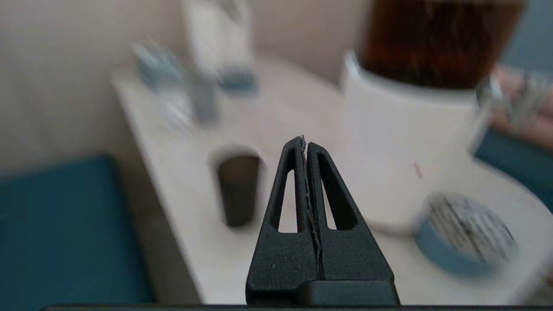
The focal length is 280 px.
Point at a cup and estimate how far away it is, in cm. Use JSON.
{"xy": [237, 189], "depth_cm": 40.9}
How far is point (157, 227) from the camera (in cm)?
139.1
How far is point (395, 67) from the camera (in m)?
0.35
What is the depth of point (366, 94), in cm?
37.2
